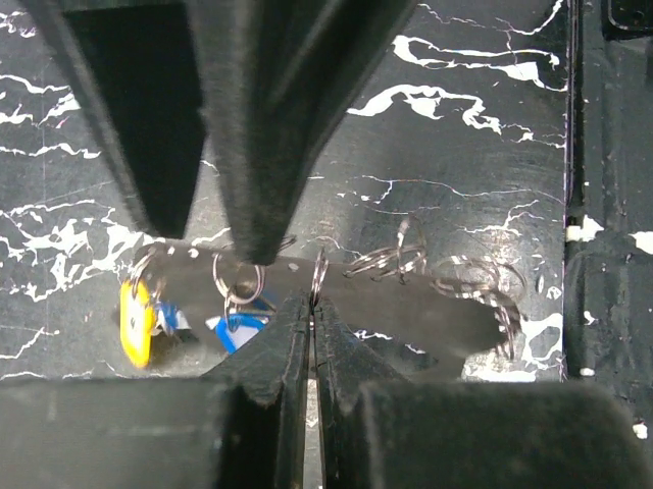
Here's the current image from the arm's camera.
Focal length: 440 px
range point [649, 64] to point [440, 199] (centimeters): 15.0
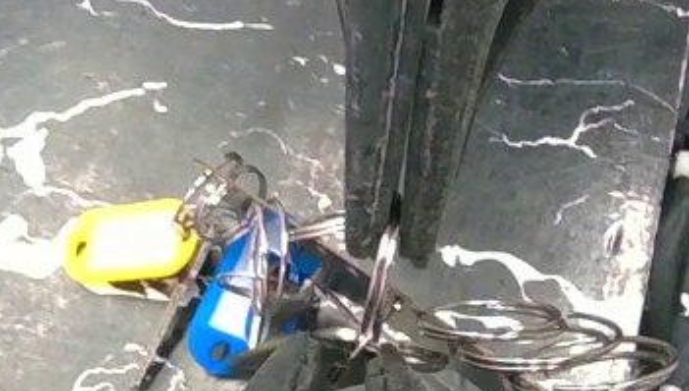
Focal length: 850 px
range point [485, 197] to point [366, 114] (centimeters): 14.0
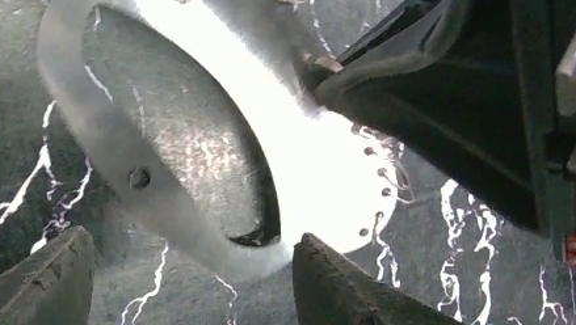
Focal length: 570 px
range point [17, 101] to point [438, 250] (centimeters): 19.2
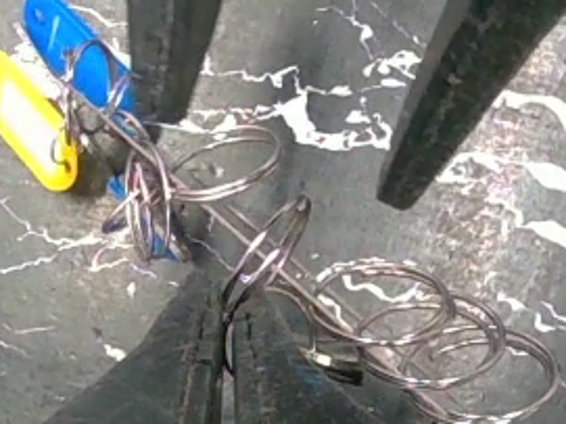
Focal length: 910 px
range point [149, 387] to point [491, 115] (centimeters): 18.3
